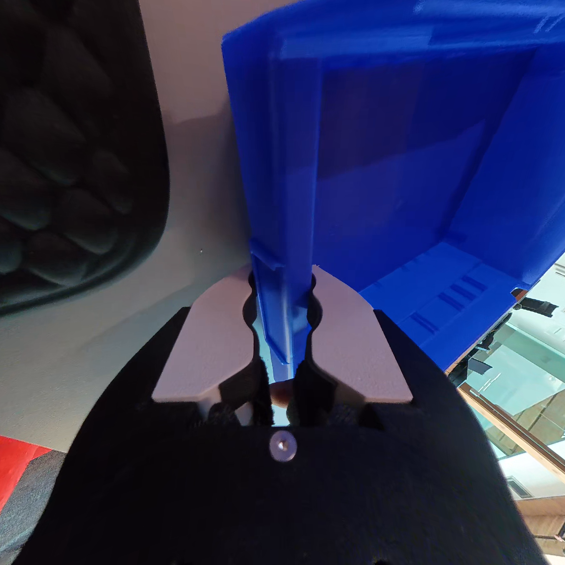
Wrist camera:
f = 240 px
Query: Calculate the distance from the spot at (192, 534) to the spot at (308, 457). Answer in cm. Number only.
Result: 2.3
Query: What is the distance between the camera and the spot at (161, 292)? Answer in cm. Number only.
Result: 12.4
Query: the depth at the spot at (308, 457)? Answer in cm. Number only.
Result: 4.8
Query: What distance separates the spot at (161, 292) from the spot at (30, 525)? Answer in cm. Number only.
Result: 204.9
Query: Can you estimate how far the spot at (321, 71) is from the spot at (286, 363)? Answer in cm. Number only.
Result: 13.2
Query: Say the depth of the spot at (192, 534). Answer in cm. Number only.
Result: 3.9
Query: Which one is closer to the lens, the spot at (30, 525) or the spot at (286, 363), in this image?
Result: spot at (286, 363)
Query: What's the camera depth reading for the spot at (1, 273)? Answer in cm. Number only.
Result: 6.9
